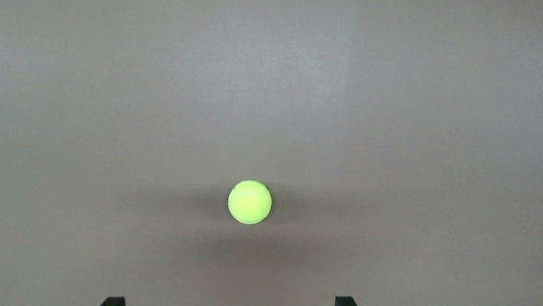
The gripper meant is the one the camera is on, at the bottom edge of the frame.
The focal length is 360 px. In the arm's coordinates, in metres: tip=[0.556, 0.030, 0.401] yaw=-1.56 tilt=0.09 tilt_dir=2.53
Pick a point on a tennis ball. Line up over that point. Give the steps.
Tennis ball: at (249, 197)
Going straight down, the gripper lands at: (260, 169)
Error right in the picture: about -0.010 m
Error up in the picture: about -0.020 m
Picture right, in the arm's axes = (cos(yaw), sin(yaw)) = (cos(-1.56), sin(-1.56)) = (0.011, -1.000)
Picture up, in the arm's axes = (-sin(yaw), cos(yaw)) = (1.000, 0.011)
Move = error right * picture right + error up * picture up = -0.010 * (0.011, -1.000) + (-0.020) * (1.000, 0.011) = (-0.020, 0.010) m
New position = tip + move = (0.556, 0.030) + (-0.020, 0.010) = (0.536, 0.040) m
Length of the move = sqrt((-0.020)^2 + 0.010^2) = 0.022 m
Lined up already (within 0.02 m)? 0.022 >= 0.02, so no
